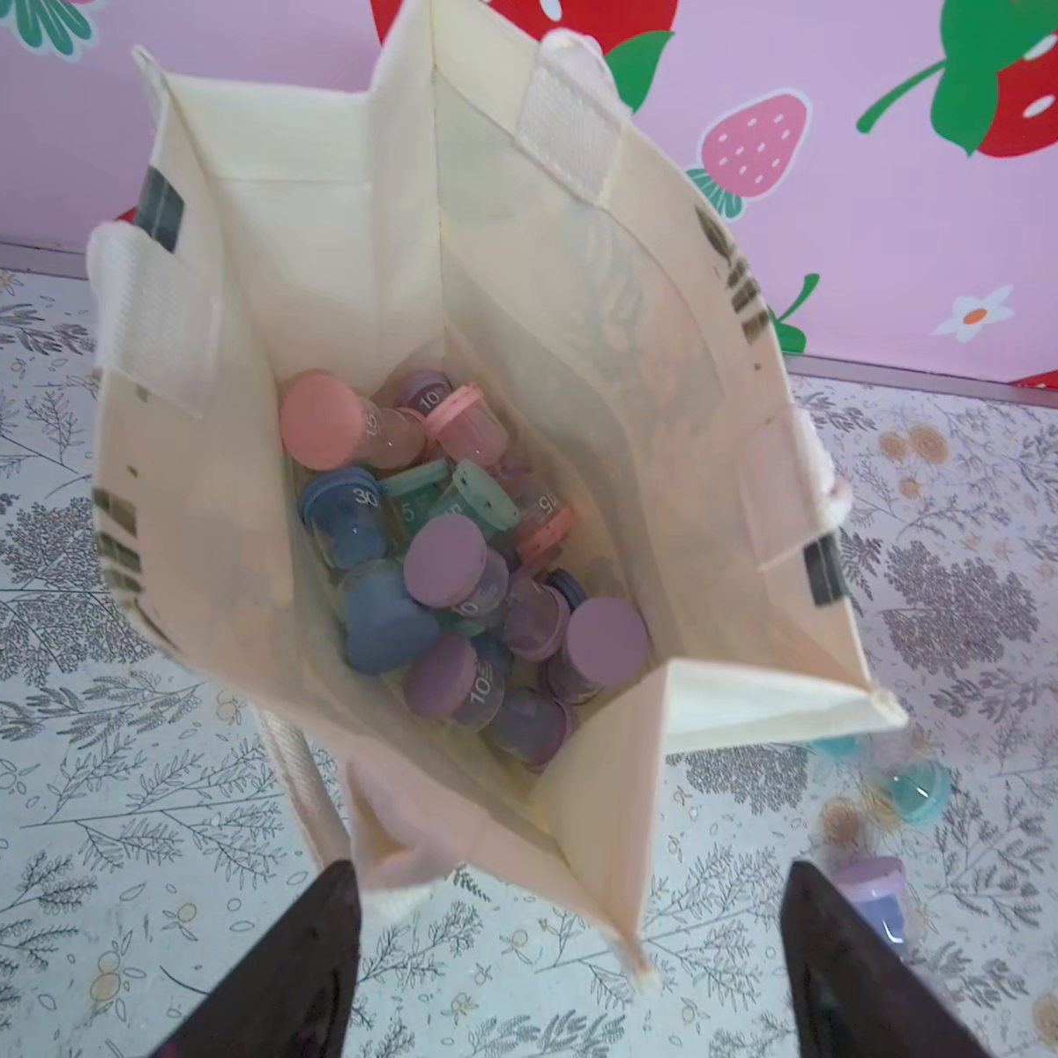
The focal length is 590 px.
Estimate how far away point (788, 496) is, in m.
0.18
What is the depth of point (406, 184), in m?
0.24
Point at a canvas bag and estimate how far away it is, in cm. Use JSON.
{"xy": [454, 218], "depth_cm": 27.2}
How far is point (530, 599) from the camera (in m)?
0.33
